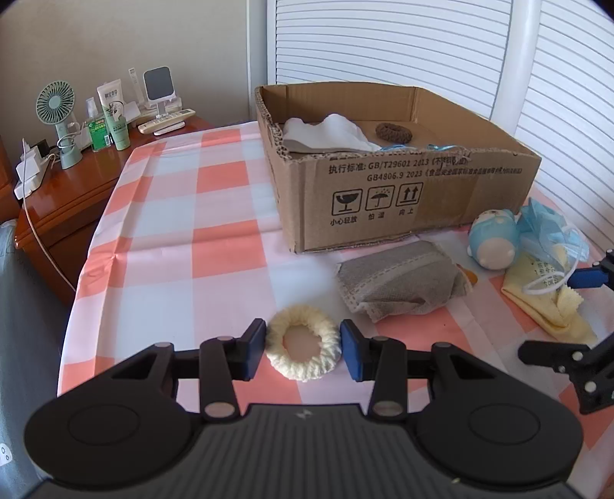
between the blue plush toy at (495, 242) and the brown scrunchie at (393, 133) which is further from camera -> The brown scrunchie.
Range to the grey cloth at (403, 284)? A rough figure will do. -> 167 mm.
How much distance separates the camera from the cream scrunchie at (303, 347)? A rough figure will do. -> 142 mm.
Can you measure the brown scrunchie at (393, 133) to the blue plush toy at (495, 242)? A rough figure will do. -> 203 mm.
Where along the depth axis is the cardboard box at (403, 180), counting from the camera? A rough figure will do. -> 180 mm.
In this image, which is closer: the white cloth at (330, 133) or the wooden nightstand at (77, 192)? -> The white cloth.
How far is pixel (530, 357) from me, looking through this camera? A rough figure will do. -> 134 mm.
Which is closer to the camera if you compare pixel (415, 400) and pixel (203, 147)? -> Pixel (415, 400).
